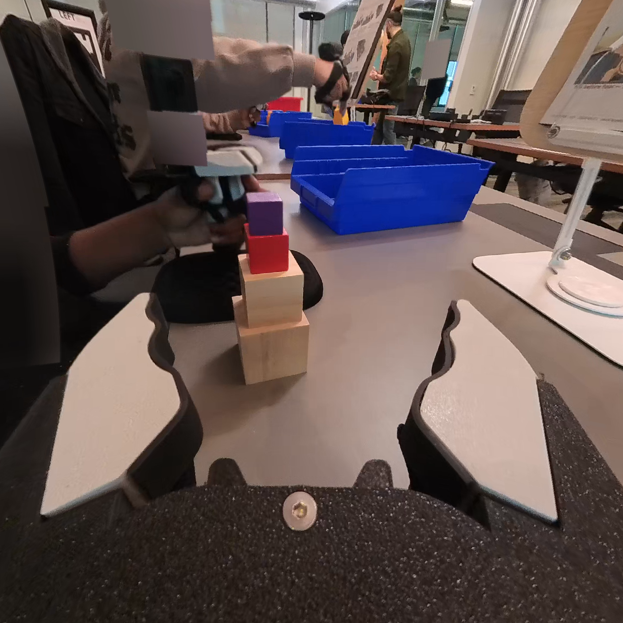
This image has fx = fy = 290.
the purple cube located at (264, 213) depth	6.6 in.
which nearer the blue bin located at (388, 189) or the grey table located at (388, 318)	The grey table.
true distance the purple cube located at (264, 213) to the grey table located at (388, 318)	7.3 in.
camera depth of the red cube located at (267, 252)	7.2 in.
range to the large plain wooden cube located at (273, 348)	8.4 in.
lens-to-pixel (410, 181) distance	18.0 in.
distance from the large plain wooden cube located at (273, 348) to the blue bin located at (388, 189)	13.9 in.
